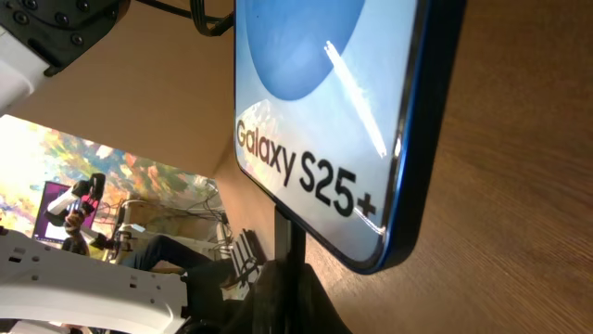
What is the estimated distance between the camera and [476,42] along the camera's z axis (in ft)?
1.12

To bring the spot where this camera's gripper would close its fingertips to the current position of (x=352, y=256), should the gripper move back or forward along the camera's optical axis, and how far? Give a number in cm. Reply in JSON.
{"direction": "back", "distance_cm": 4.2}

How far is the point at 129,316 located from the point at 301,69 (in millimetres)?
352

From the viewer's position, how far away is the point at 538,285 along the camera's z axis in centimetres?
23.1

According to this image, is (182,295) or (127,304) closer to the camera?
(127,304)

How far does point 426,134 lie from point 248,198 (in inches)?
25.22

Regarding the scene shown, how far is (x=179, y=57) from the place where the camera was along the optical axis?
708 millimetres

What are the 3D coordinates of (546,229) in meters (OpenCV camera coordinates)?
(0.202, 0.051, 0.238)

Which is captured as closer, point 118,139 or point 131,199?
point 118,139

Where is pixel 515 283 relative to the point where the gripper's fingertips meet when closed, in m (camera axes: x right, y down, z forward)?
(0.181, 0.061, 0.148)

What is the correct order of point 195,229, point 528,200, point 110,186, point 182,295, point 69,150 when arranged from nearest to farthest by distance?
point 528,200
point 182,295
point 69,150
point 110,186
point 195,229

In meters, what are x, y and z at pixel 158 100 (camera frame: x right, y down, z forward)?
(-0.332, -0.161, 0.738)

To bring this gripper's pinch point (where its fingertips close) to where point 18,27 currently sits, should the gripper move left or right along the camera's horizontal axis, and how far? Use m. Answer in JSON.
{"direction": "left", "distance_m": 0.145}

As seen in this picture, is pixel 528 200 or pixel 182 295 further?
pixel 182 295

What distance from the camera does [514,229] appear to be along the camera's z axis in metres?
0.26

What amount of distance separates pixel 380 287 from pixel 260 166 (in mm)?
308

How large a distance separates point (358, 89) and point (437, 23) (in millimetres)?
15

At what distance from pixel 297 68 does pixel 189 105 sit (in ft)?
2.52

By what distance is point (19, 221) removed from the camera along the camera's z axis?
6.869ft

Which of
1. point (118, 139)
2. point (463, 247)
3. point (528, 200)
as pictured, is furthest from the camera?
point (118, 139)

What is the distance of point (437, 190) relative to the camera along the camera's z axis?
322mm

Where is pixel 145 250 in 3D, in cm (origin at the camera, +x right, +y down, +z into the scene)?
(-93.5, 53.4, 188.0)

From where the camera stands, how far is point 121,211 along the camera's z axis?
221.3 cm

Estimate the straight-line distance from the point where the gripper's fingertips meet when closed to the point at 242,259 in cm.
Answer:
49.5

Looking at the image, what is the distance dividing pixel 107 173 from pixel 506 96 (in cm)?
247.8

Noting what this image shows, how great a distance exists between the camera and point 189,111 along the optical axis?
30.66 inches

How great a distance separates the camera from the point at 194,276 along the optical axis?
41.0 centimetres
